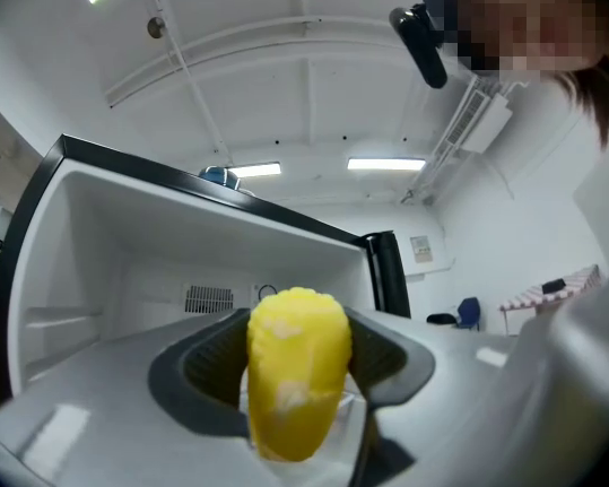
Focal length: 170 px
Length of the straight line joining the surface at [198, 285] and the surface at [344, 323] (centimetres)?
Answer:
Best guess: 28 cm.
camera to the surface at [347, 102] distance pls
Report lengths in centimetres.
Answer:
182 cm from the camera.
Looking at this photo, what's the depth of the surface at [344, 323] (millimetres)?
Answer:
106 mm.
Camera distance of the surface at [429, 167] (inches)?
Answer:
I'd estimate 112 in.
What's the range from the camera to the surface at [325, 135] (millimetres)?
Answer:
2340 mm.
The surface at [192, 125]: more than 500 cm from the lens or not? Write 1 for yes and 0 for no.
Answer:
0
